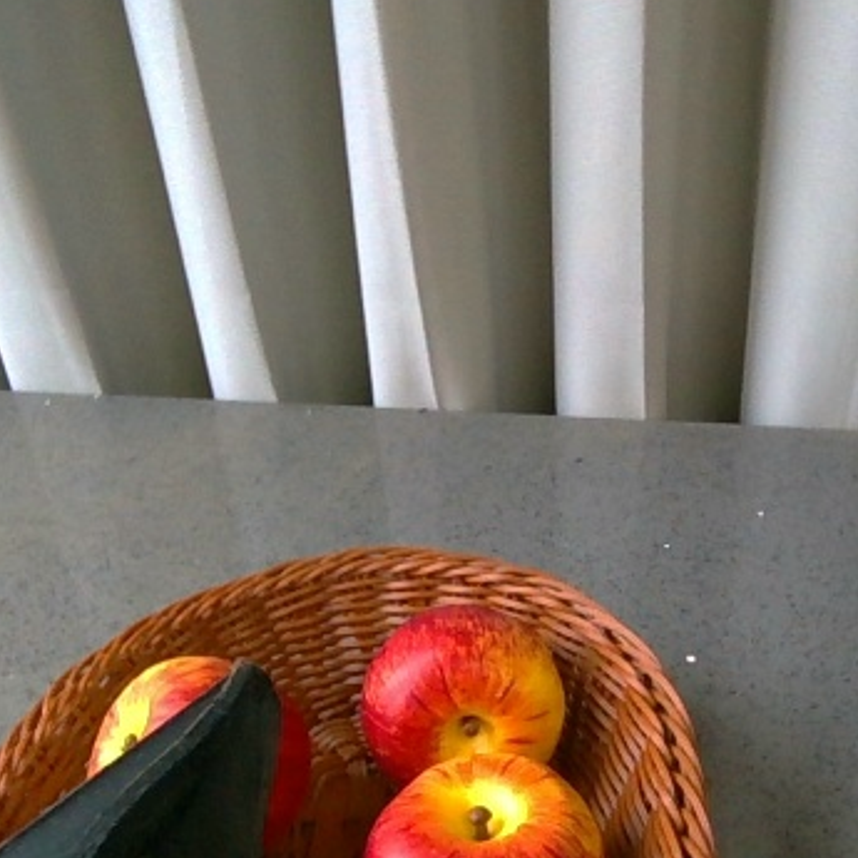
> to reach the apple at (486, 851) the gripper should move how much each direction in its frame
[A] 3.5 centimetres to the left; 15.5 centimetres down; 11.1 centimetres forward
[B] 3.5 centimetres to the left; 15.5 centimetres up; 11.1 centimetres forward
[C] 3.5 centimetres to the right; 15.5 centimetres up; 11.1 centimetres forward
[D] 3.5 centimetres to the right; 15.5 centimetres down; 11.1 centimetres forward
[A]
